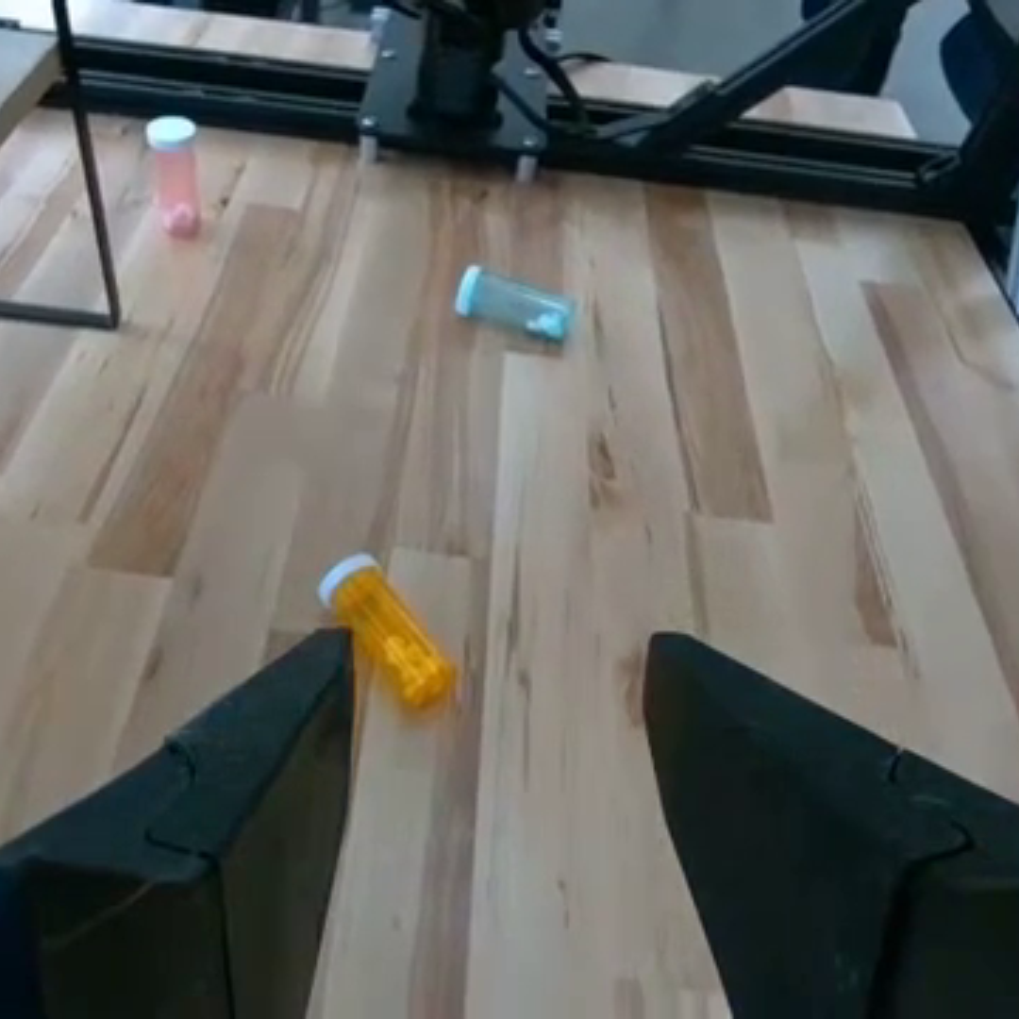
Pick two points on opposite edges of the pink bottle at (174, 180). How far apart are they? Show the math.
Physical size: about 6.4 cm
Endpoints: (170, 116), (178, 235)
Apparent size = sqrt((178 - 170)^2 + (235 - 116)^2) = 119 px
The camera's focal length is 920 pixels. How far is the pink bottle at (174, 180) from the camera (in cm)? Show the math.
Depth = focal length * physical size / apparent size = 920 * 6.4 / 119 = 49.5 cm
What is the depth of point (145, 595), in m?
0.37
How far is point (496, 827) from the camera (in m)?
0.32
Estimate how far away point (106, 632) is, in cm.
35.7
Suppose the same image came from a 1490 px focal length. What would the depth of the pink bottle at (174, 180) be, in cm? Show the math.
Depth = focal length * physical size / apparent size = 1490 * 6.4 / 119 = 80.1 cm
